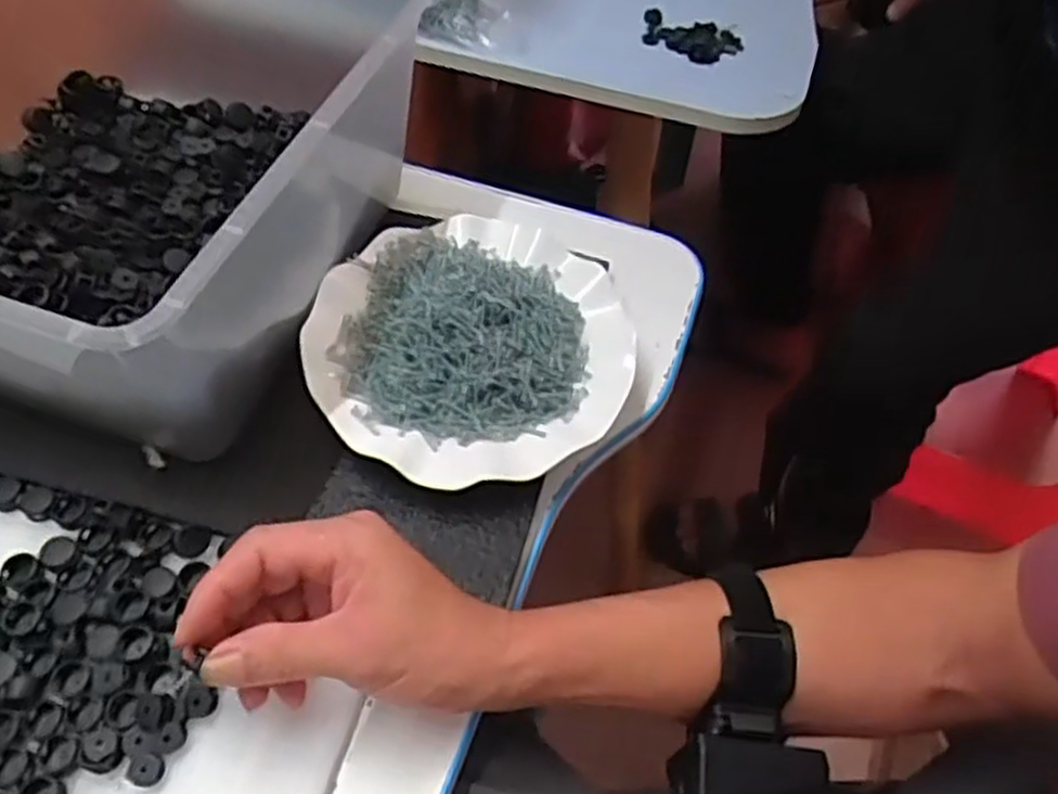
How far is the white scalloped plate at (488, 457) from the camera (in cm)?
48.0
